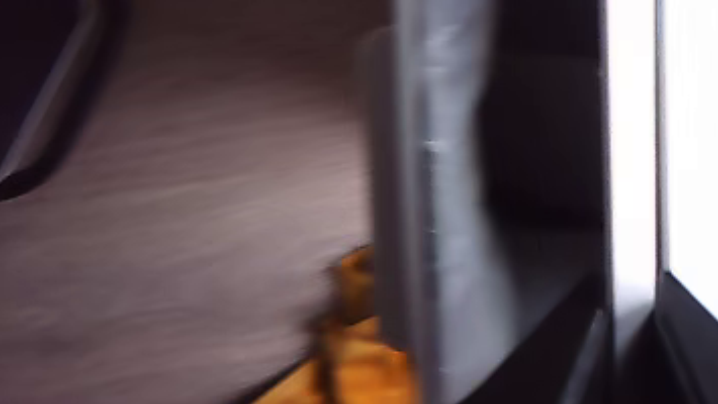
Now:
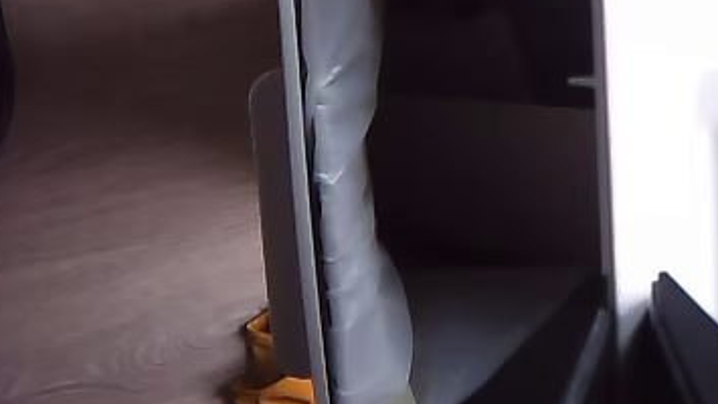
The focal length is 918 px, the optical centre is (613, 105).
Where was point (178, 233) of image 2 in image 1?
[277, 168]
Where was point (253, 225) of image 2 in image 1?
[350, 166]
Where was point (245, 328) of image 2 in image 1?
[335, 265]
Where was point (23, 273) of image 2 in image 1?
[128, 196]
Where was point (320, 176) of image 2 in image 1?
[429, 144]
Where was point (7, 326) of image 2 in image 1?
[110, 245]
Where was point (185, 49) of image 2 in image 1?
out of view
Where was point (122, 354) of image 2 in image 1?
[217, 282]
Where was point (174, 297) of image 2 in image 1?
[270, 231]
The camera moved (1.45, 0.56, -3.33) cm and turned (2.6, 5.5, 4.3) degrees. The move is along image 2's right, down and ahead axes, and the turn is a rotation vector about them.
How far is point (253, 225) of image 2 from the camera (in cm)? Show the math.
In image 1: (350, 166)
Lens distortion: small
Corrected for the turn = (350, 166) rotated by (-2.6, -5.5, -4.3) degrees = (257, 234)
Parallax in y = 234 - 225 = 9 px, too small to triangulate
Depth ≈ 88.4 cm
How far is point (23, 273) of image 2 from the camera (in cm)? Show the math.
In image 1: (128, 196)
Lens distortion: small
Corrected for the turn = (128, 196) rotated by (-2.6, -5.5, -4.3) degrees = (16, 287)
Parallax in y = 287 - 273 = 14 px
Pixels from centre = 287 - 105 = 182 px
Depth = (focal length * move down - pixels from centre * move ahead) / parallax = (918 * 0.56 - 182 * (-3.33)) / 14 = (514.08 - (-606.06)) / 14 = 1120.14 / 14 = 80.0 cm
